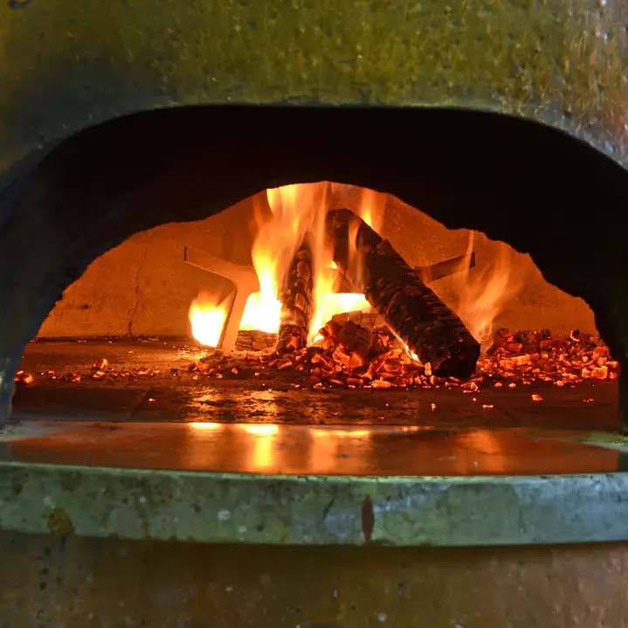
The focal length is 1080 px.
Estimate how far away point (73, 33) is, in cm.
105.0
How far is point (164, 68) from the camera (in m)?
1.043
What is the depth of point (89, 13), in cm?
104.8
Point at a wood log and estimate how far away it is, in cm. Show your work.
Location: (403, 297)
Edge pixels: (327, 215), (471, 374)
Span in pixels = √((471 − 327)² + (374 − 215)²) = 215 px
Real span ≈ 31.0 cm
Distance = focal length × real span ÷ span in pixels = 1080 × 31.0 ÷ 215 = 155.7 cm
